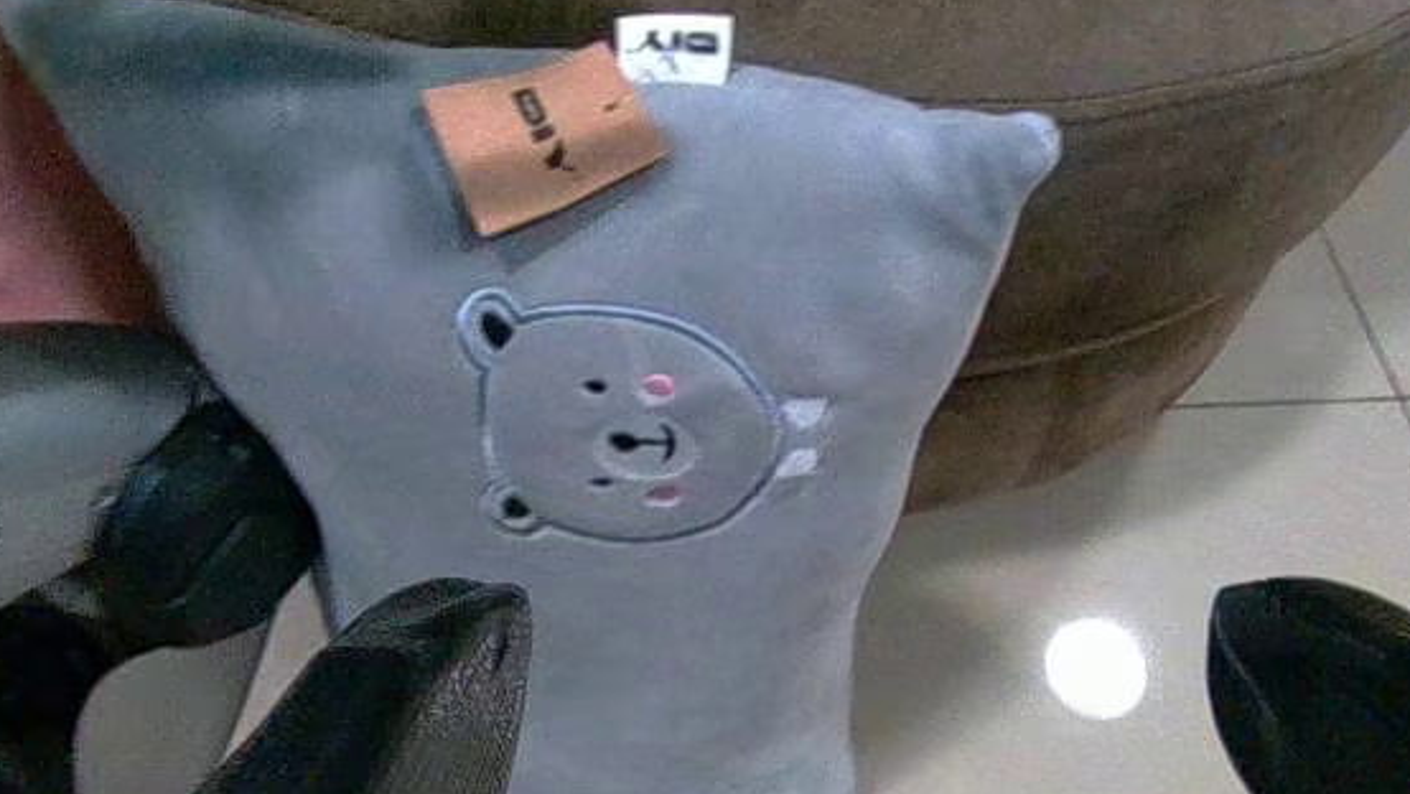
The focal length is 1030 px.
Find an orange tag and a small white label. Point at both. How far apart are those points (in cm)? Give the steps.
Orange tag: pixel (533, 141), depth ~ 23.8 cm
Small white label: pixel (657, 47), depth ~ 24.9 cm
Offset across the image ~ 3.9 cm
Depth offset = 24.9 - 23.8 = 1.1 cm
Total distance = sqrt(offset across the image**2 + depth offset**2) = sqrt(3.9**2 + 1.1**2) = 4.1 cm
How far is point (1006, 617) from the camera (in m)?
0.592
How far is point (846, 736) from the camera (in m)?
0.456
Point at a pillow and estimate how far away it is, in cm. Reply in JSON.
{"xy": [640, 408], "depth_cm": 25.7}
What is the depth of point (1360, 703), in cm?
7.8
